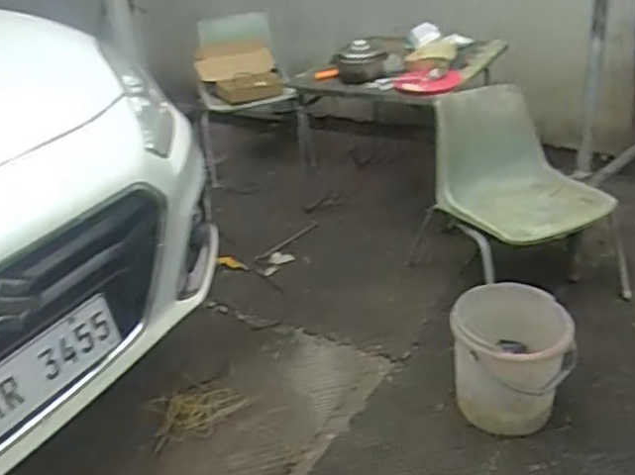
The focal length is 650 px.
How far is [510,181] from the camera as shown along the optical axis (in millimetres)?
2337

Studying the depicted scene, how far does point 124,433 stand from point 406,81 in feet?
4.916

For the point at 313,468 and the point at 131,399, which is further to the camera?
the point at 131,399

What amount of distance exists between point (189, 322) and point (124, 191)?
81.8 cm

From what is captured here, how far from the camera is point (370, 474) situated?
167.9 cm

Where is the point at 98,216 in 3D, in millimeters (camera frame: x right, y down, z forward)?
(-469, -46, 1385)

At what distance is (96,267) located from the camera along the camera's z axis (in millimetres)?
1383

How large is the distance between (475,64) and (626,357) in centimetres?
118.4

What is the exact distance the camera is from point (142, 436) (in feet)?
5.976

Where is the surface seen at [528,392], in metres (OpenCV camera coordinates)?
(0.525, 0.386, 1.639)

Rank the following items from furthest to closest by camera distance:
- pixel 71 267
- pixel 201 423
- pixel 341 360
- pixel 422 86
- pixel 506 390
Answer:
pixel 422 86 → pixel 341 360 → pixel 201 423 → pixel 506 390 → pixel 71 267

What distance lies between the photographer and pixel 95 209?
138.4 centimetres

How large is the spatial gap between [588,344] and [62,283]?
1503 mm

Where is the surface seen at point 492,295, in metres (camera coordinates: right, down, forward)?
(0.470, 0.155, 1.762)

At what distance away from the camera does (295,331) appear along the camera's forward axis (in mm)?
2165

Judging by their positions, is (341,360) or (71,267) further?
(341,360)

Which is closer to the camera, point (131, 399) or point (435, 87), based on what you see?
point (131, 399)

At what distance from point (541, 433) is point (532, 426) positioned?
2.08 inches

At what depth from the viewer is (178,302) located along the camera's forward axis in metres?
1.637

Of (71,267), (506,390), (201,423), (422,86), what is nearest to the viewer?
(71,267)

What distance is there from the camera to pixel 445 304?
2142 mm

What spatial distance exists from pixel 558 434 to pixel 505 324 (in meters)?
0.311

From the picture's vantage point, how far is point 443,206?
6.893 ft
